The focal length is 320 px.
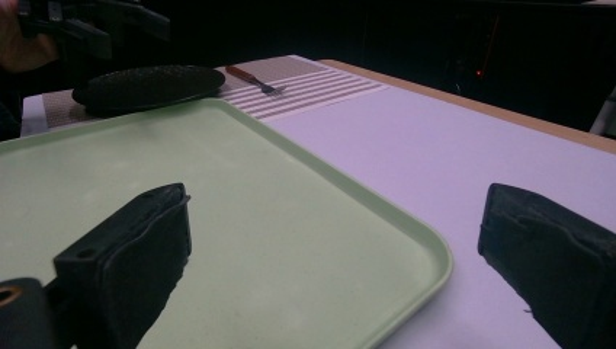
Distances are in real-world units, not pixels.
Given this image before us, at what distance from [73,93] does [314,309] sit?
45.3cm

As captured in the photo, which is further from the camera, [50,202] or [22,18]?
[22,18]

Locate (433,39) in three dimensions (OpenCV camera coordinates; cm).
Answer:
(58.1, -61.7, 144.6)

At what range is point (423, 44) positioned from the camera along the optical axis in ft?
4.842

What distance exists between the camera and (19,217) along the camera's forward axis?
23.6cm

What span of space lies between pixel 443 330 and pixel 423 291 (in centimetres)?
2.2

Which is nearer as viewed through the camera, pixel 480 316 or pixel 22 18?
pixel 480 316

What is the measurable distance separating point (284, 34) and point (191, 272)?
2.642 feet

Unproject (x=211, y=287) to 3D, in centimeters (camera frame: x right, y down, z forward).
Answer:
(-5.6, 6.5, 18.2)

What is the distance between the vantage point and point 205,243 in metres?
0.212

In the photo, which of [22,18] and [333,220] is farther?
[22,18]

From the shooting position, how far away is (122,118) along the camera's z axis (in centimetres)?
37.3

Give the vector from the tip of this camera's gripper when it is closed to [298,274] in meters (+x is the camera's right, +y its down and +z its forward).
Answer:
(-0.014, 0.054, 0.078)

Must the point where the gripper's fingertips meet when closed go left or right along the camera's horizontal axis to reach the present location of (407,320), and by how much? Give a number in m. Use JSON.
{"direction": "right", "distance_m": 0.044}

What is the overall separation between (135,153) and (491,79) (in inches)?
58.81

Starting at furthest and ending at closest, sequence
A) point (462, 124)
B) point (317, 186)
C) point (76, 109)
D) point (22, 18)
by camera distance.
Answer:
point (76, 109)
point (462, 124)
point (22, 18)
point (317, 186)

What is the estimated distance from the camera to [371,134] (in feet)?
1.187

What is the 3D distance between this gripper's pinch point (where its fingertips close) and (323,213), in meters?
0.128

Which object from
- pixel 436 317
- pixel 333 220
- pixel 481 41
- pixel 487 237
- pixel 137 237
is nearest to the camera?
pixel 137 237

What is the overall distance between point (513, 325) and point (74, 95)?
20.78 inches

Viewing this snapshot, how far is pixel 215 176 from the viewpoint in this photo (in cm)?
28.2

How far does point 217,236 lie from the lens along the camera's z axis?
218 millimetres

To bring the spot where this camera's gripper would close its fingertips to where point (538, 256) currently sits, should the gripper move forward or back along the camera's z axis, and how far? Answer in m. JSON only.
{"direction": "back", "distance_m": 0.041}

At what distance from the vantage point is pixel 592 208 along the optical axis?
0.813 feet

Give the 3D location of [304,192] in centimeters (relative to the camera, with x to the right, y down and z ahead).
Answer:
(-0.3, 1.5, 26.1)

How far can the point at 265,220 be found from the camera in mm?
232

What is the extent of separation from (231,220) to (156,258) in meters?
0.165
